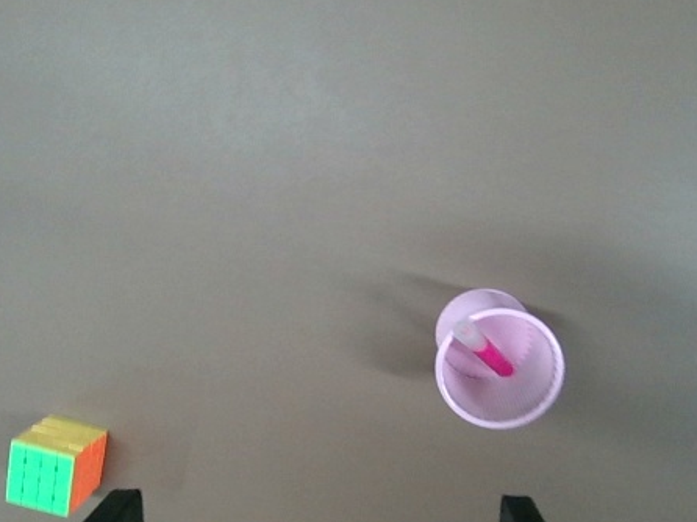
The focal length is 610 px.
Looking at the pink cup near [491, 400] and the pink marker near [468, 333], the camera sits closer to the pink marker.
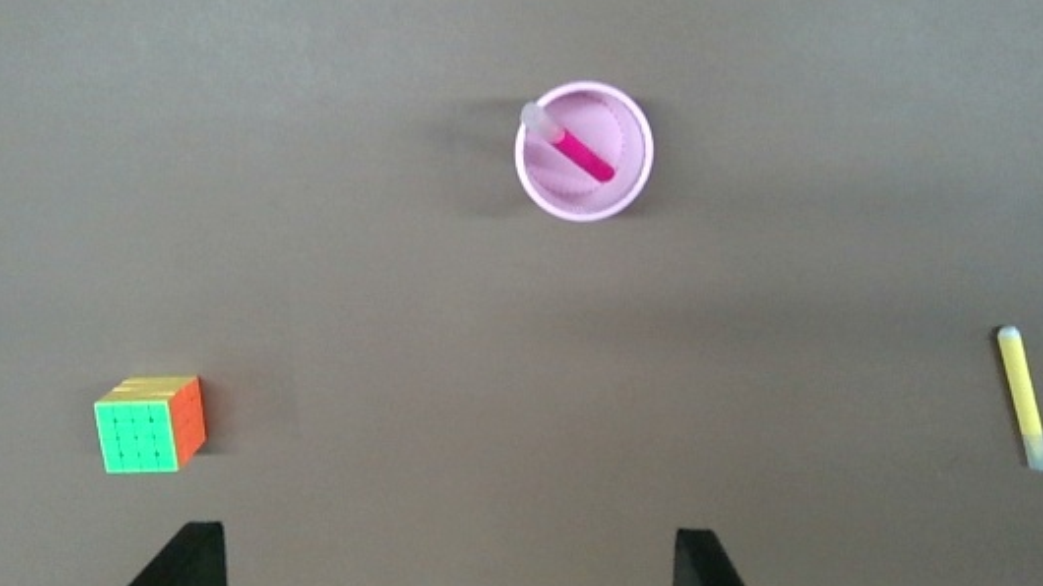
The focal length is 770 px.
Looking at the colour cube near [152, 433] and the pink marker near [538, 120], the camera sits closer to the pink marker.
